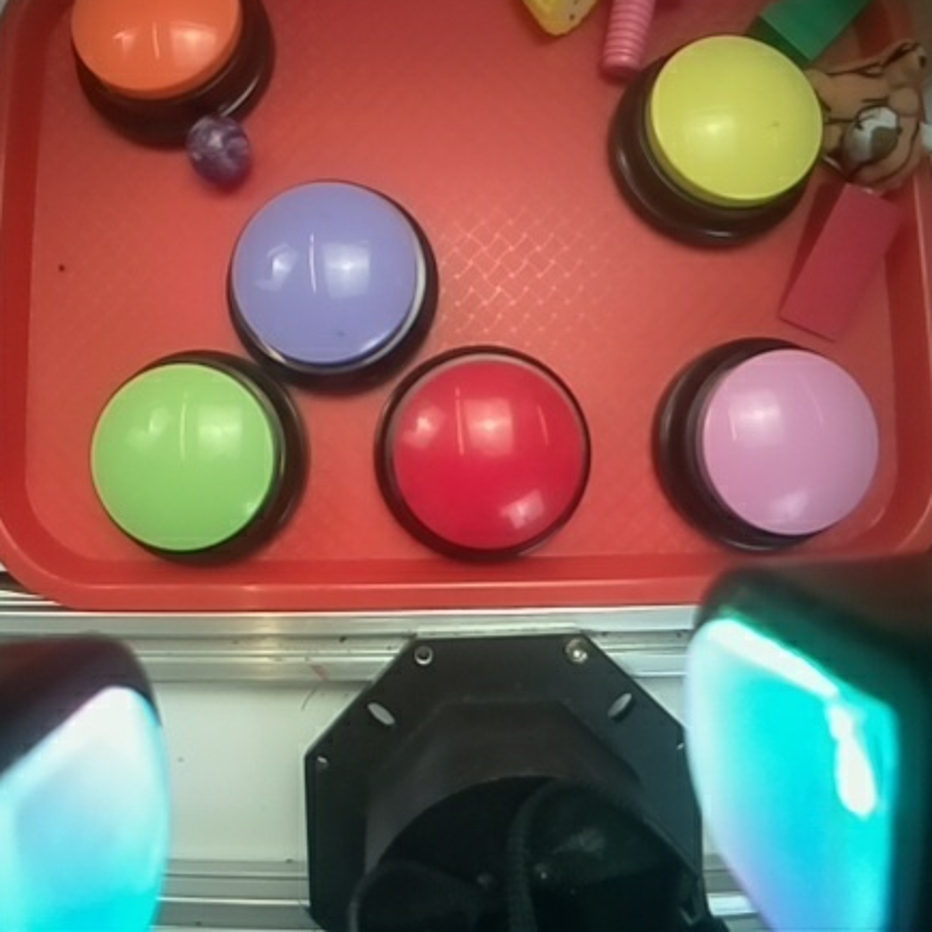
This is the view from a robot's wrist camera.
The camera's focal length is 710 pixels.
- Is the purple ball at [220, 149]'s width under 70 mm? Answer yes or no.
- Yes
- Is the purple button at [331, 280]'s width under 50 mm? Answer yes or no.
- No
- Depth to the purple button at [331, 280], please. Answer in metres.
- 0.270 m from the camera.
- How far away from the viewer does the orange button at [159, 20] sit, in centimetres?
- I'd say 27.3 cm.
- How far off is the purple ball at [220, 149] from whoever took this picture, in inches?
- Depth: 11.1 in.
